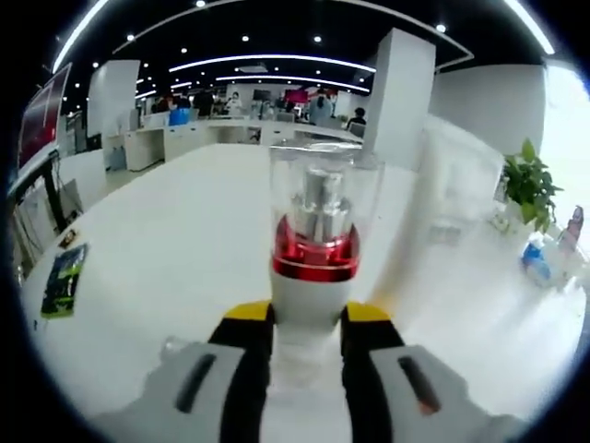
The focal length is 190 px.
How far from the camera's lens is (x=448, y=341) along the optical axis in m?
0.143

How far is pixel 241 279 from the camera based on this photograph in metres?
0.207

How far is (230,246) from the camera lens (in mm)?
251

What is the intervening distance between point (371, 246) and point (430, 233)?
238mm

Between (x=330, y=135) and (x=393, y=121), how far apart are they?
88.4 centimetres

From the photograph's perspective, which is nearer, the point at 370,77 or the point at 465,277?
the point at 465,277

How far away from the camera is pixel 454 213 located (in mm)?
61

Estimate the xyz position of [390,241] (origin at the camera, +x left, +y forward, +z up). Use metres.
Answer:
(-0.148, 0.313, -0.043)

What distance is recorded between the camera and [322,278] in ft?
0.249

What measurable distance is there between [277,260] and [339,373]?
132mm

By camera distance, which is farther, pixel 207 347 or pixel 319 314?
pixel 319 314

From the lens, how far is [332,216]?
7.4cm

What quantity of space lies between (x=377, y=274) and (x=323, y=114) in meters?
4.007

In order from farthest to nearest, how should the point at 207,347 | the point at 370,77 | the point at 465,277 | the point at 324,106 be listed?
the point at 370,77 > the point at 324,106 > the point at 465,277 > the point at 207,347

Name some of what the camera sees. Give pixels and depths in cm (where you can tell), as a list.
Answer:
- small blue-labelled bottle [536, 254]
- green packet [59, 281]
- blurred clear plastic container [452, 188]
- pump bottle [313, 232]: 7.5 cm

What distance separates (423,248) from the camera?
0.067 m

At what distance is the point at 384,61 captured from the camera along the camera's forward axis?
1842 mm

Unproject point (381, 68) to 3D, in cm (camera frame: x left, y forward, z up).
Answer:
(-107.8, 199.3, 211.1)
